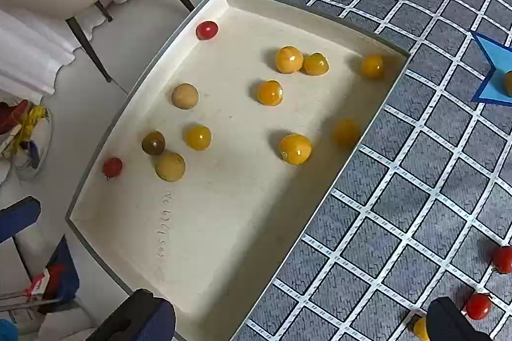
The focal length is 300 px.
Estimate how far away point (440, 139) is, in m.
0.22
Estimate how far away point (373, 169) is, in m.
0.23
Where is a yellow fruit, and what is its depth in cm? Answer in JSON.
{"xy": [288, 59], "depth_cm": 22.6}
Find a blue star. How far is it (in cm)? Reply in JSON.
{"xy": [489, 85], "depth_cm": 21.8}
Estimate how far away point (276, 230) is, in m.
0.23
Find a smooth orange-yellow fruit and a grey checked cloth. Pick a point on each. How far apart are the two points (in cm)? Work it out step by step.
Smooth orange-yellow fruit: pixel (294, 147), depth ≈ 21.8 cm
Grey checked cloth: pixel (448, 178), depth ≈ 22.0 cm
Difference in the image plane ≈ 12.6 cm
Depth difference = 22.0 − 21.8 = 0.2 cm
Total distance = √(difference in the image plane² + depth difference²) = √(12.6² + 0.2²) = 12.6 cm
